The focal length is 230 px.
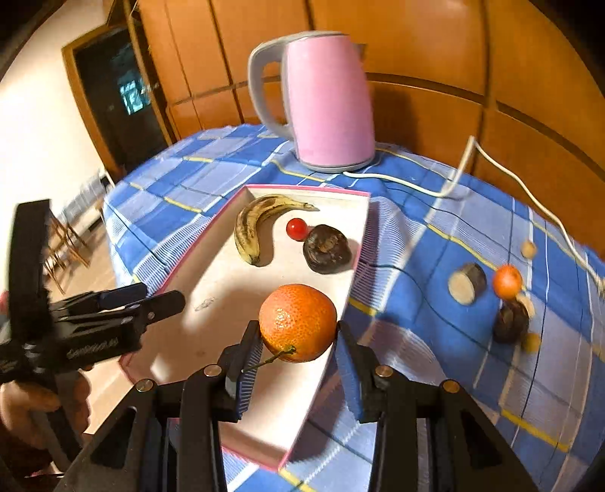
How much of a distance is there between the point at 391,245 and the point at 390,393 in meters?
0.18

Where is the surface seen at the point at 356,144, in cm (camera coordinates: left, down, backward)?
(-9.1, -18.8, -32.2)

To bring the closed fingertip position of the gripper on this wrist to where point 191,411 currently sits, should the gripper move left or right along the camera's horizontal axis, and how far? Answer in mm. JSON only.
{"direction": "left", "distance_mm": 33}

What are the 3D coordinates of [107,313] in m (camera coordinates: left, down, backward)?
(0.125, 0.032, -0.113)

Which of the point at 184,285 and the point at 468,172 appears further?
the point at 468,172

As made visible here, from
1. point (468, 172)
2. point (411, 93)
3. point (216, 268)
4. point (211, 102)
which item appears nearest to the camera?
point (216, 268)

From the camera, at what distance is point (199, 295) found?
0.788 feet

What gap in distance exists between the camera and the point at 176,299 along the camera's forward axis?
0.533ft

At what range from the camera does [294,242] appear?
26.9 centimetres

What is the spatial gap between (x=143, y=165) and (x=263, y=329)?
0.92 meters

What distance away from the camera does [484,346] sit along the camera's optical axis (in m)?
0.16

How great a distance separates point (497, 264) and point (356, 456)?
10.20 inches

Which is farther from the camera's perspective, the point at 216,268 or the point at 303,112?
the point at 303,112

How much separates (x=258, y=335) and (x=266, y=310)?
13mm

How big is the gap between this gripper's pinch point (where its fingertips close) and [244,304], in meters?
0.11

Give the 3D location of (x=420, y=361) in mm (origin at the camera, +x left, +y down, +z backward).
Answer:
(-90, 71, -143)

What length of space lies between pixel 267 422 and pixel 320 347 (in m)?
0.10

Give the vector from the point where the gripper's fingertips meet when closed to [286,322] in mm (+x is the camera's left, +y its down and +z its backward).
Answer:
(6, -10, 27)

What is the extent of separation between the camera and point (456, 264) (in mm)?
217

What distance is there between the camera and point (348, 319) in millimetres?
199

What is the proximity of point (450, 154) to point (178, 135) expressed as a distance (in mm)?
1432

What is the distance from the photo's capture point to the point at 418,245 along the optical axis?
24.0cm

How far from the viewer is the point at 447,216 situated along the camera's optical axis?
26.1 centimetres

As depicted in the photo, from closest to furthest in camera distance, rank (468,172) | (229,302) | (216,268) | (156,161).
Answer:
(229,302) < (216,268) < (468,172) < (156,161)

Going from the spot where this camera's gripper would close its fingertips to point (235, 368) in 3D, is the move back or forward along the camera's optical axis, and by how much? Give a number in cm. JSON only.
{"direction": "back", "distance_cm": 5.1}

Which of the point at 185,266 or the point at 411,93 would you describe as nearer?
the point at 185,266

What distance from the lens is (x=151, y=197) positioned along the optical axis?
1.498 feet
